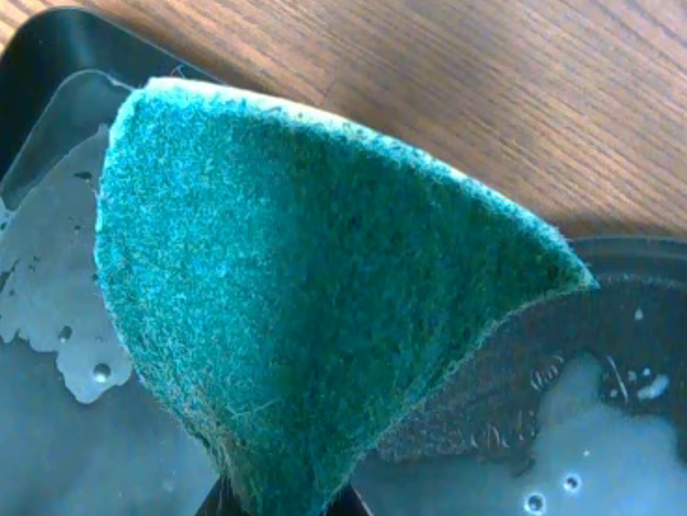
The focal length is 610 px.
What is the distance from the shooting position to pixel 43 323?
0.26 m

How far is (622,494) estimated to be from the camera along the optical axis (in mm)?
300

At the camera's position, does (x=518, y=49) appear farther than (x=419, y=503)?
Yes

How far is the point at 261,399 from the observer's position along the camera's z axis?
72mm

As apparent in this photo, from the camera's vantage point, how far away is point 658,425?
30.9 centimetres

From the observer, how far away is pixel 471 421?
29.2cm

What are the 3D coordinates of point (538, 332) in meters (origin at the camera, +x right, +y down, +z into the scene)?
(0.094, 0.037, 0.305)

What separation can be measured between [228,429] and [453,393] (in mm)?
233

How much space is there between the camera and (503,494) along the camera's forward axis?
0.29 m

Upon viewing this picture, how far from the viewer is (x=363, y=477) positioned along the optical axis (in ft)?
0.91

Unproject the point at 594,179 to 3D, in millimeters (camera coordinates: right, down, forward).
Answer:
(129, -40, 329)

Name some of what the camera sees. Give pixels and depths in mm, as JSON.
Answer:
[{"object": "green sponge", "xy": [296, 302], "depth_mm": 72}]

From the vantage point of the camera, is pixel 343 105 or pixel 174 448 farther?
pixel 343 105

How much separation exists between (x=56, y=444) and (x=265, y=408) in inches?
9.02

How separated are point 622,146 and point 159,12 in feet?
0.82

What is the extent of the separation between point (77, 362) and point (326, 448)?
226mm

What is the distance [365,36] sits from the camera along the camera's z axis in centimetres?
31.7
